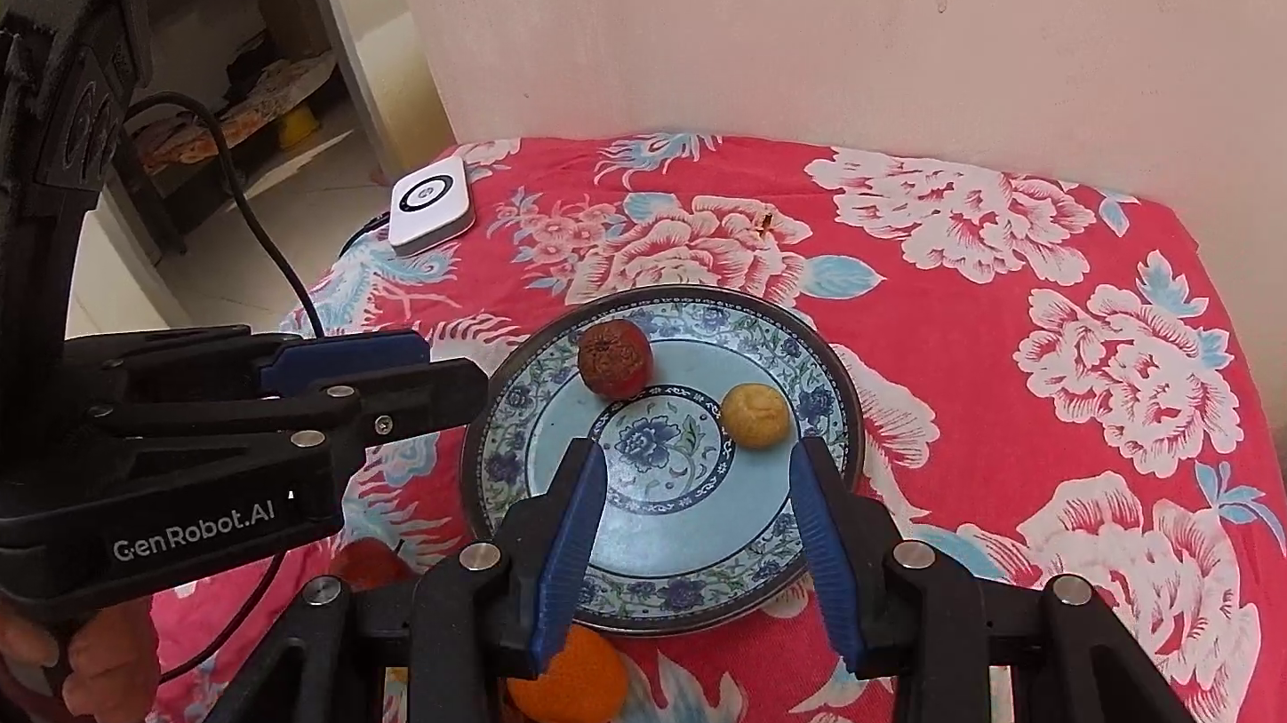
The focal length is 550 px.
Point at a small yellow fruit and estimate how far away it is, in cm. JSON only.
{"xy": [755, 410], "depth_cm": 18.2}
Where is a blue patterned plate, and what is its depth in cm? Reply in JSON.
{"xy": [697, 538], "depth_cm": 17.1}
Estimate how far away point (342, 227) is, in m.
1.45
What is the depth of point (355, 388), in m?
0.11
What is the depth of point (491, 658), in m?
0.06
